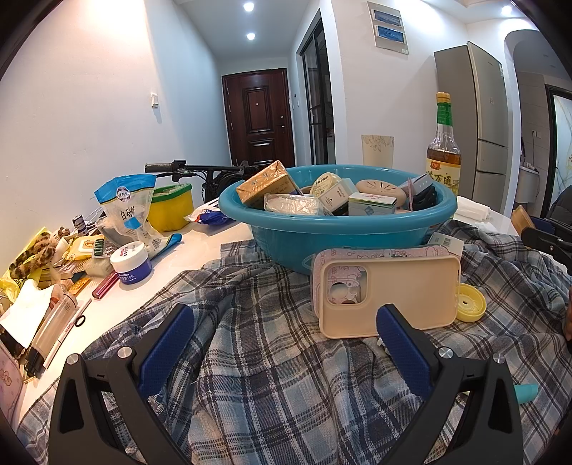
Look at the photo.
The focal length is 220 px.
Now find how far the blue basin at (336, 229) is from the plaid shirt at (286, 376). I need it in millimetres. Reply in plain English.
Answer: Between the plaid shirt at (286, 376) and the blue basin at (336, 229), the distance is 127 millimetres.
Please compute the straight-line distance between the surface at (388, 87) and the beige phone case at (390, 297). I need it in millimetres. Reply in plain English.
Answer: The vector from the surface at (388, 87) to the beige phone case at (390, 297) has a length of 1765 millimetres.
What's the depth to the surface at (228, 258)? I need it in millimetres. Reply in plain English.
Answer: Along the camera's viewing axis, the surface at (228, 258) is 325 millimetres out.
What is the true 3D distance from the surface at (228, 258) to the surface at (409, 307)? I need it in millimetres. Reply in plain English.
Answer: The direct distance between the surface at (228, 258) and the surface at (409, 307) works out to 253 millimetres.
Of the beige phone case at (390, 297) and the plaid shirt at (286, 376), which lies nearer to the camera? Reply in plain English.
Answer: Of the beige phone case at (390, 297) and the plaid shirt at (286, 376), the one in front from the camera's view is the plaid shirt.
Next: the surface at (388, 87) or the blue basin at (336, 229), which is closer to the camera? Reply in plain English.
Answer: Of the surface at (388, 87) and the blue basin at (336, 229), the shallower in depth is the blue basin at (336, 229).
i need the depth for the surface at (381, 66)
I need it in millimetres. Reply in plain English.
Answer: The camera sees the surface at (381, 66) at a depth of 1151 millimetres.
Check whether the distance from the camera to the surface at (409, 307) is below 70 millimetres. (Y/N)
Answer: N.
